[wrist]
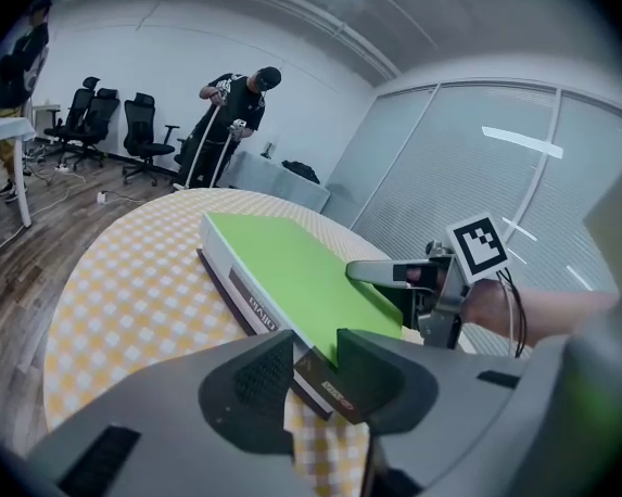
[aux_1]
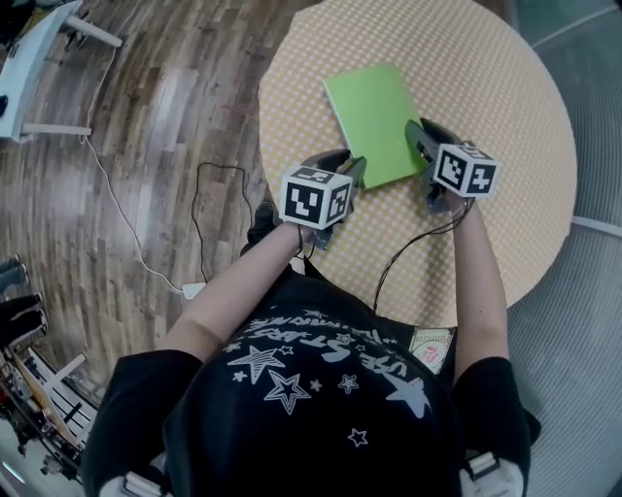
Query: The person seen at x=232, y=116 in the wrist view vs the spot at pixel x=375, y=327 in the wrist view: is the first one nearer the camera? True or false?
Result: False
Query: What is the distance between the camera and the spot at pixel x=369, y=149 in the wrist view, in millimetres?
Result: I'd say 1656 millimetres.
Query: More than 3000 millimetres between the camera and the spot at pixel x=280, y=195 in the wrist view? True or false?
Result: False
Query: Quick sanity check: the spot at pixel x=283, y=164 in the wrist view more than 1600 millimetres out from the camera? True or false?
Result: True
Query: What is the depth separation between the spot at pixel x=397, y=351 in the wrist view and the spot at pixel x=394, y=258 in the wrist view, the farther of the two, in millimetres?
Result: Just about 1019 millimetres.
